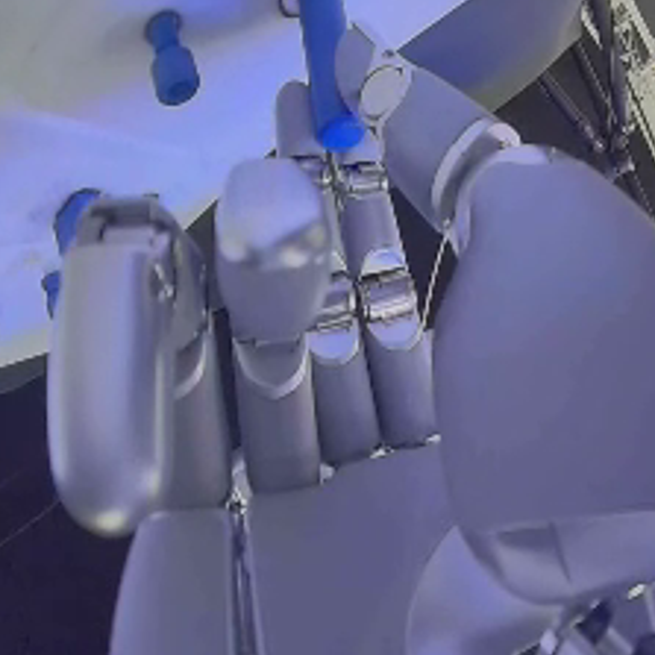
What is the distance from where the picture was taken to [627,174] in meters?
0.517

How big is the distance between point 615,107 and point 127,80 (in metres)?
0.689

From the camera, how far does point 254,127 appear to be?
19.9cm

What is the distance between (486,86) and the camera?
39.4 centimetres

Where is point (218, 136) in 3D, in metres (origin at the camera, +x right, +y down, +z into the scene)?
(-0.056, -0.071, 0.187)

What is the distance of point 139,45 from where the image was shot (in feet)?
0.351

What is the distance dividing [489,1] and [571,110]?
46.8 cm

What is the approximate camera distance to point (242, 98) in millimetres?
169

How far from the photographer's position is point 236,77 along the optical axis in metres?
0.151

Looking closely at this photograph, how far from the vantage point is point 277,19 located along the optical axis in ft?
0.428

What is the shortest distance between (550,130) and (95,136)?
66.8cm

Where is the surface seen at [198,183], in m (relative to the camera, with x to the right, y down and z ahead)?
(-0.076, -0.061, 0.221)

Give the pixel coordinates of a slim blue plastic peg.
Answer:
[321,57]

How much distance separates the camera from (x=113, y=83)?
11.5 cm
